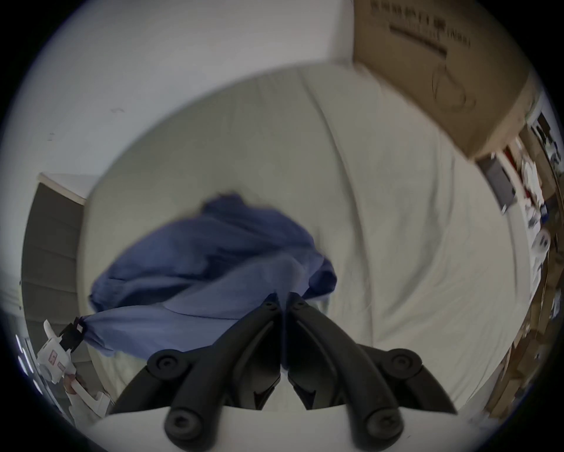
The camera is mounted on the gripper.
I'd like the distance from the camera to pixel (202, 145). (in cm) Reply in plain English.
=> Its depth is about 29.2cm.
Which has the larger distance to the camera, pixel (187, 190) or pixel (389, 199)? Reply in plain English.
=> The farther one is pixel (187, 190).
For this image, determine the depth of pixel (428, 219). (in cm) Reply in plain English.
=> Looks like 18.2cm.
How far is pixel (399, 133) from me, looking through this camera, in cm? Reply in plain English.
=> Roughly 23.2cm from the viewpoint.
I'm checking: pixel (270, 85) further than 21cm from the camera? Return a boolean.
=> true
